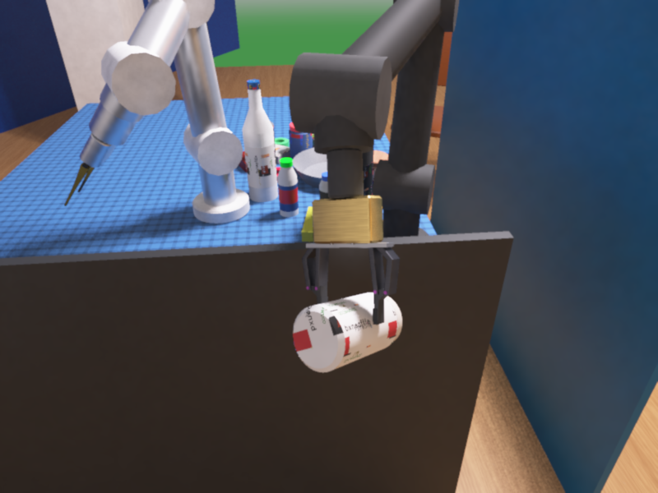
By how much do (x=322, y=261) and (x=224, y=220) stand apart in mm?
578

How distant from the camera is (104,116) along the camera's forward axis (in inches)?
35.39

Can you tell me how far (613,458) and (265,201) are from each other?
102.8 cm

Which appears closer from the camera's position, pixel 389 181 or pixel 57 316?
pixel 57 316

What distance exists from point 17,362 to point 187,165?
81.1 centimetres

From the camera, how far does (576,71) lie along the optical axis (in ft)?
3.843

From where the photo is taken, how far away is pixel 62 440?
0.929m

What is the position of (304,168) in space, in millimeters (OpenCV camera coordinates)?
(-72, -232, 1449)

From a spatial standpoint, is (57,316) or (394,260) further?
(57,316)

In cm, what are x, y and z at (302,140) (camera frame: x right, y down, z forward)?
(-7.9, -31.4, 145.8)

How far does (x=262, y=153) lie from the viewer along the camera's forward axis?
121.4cm

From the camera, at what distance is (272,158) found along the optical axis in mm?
1241

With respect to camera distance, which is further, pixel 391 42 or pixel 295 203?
pixel 295 203

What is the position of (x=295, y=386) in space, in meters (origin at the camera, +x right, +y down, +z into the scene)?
(-0.061, 0.258, 0.904)

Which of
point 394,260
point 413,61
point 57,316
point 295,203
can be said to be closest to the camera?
point 394,260

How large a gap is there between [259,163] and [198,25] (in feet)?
1.174

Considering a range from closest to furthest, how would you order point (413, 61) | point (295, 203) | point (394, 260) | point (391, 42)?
point (394, 260)
point (391, 42)
point (413, 61)
point (295, 203)

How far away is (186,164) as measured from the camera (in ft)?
4.913

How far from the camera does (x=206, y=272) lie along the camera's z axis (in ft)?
2.461

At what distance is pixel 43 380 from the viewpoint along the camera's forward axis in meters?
0.843

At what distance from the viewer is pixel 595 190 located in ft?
3.673

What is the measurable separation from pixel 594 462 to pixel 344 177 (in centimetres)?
103.5

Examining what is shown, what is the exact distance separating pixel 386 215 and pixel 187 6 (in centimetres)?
56.0
